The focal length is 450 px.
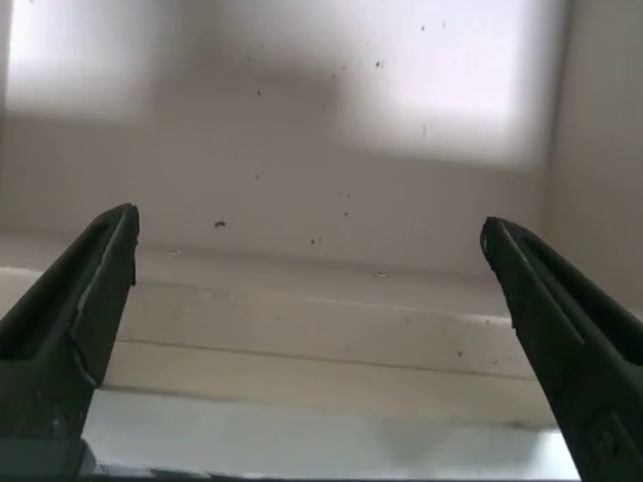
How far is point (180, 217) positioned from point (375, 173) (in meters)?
0.111

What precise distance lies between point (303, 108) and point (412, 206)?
8.2 centimetres

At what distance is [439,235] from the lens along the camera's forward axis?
26.3 centimetres

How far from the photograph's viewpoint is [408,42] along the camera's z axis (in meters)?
0.254

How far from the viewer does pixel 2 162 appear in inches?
8.87

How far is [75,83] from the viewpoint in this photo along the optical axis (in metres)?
0.233

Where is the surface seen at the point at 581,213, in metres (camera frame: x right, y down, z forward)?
(0.130, -0.014, 0.239)

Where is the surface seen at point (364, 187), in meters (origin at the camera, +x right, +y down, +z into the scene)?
(0.023, -0.030, 0.257)

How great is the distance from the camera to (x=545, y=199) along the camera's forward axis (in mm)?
268

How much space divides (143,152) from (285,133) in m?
0.079

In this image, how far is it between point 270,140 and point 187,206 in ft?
0.193

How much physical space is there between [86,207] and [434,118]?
0.653 feet

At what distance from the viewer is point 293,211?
0.832 ft

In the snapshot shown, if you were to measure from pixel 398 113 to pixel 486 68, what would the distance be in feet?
0.179

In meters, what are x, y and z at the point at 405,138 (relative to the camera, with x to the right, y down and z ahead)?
(0.046, -0.057, 0.258)

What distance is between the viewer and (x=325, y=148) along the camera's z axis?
253mm

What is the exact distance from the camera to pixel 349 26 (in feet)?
0.817

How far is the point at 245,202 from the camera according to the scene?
0.250 m
